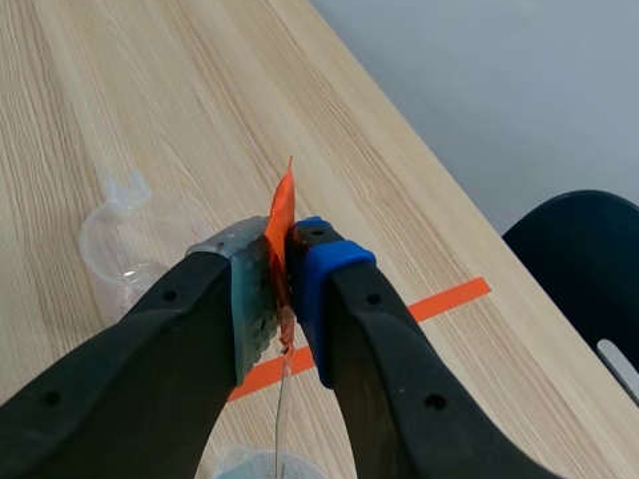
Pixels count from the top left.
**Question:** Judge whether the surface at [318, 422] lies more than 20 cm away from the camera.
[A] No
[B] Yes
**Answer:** B

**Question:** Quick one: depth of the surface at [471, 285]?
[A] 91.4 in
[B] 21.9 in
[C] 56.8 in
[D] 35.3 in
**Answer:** B

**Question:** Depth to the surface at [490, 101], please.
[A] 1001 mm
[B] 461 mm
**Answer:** A

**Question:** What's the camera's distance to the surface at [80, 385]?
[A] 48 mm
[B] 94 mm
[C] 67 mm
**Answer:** C

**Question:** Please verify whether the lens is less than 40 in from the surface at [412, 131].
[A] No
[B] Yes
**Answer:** B

